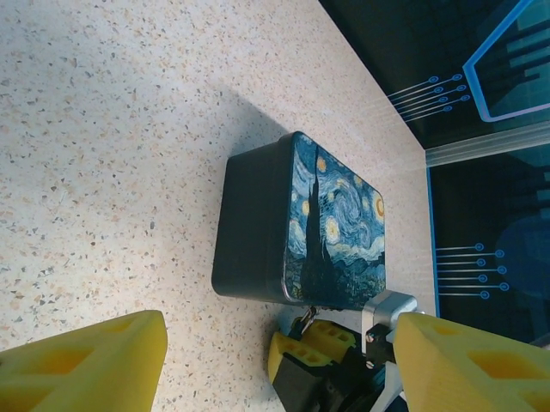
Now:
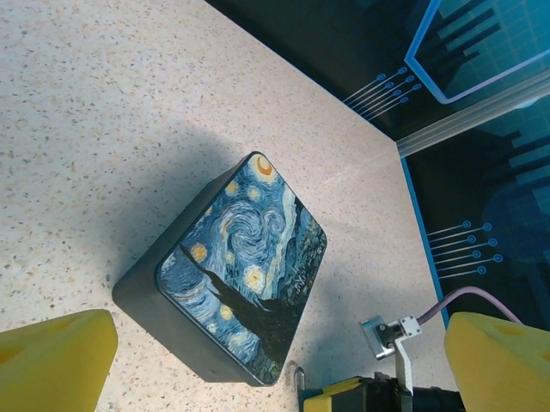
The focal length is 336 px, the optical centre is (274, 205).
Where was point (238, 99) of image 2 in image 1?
[299, 66]
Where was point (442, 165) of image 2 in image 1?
[466, 183]
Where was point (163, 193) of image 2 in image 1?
[217, 147]
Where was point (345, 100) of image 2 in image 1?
[390, 96]
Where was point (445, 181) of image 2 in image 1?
[466, 200]
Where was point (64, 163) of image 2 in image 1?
[126, 87]
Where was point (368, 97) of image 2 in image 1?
[413, 97]
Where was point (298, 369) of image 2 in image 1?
hidden
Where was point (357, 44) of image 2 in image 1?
[422, 38]
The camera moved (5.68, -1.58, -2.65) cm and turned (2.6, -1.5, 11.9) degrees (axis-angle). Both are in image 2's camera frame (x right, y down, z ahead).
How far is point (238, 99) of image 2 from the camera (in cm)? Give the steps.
Match in image 1: (299, 66)
Lens distortion: small
With the camera's turn undone = (299, 66) rotated by (-2.6, 1.5, -11.9) degrees = (280, 80)
Disparity in x = 280 - 238 = 42 px
Pixels from centre = 280 - 274 = 6 px
Depth = (focal length * move right - pixels from centre * move ahead) / disparity = (336 * 5.68 - 6 * (-2.65)) / 42 = (1908.48 - (-15.9)) / 42 = 1924.38 / 42 = 45.8 cm
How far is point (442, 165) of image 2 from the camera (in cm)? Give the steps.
Match in image 1: (466, 183)
Lens distortion: small
With the camera's turn undone = (466, 183) rotated by (-2.6, 1.5, -11.9) degrees = (470, 158)
Disparity in x = 470 - 442 = 28 px
Pixels from centre = 470 - 274 = 196 px
Depth = (focal length * move right - pixels from centre * move ahead) / disparity = (336 * 5.68 - 196 * (-2.65)) / 28 = (1908.48 - (-519.4)) / 28 = 2427.88 / 28 = 86.7 cm
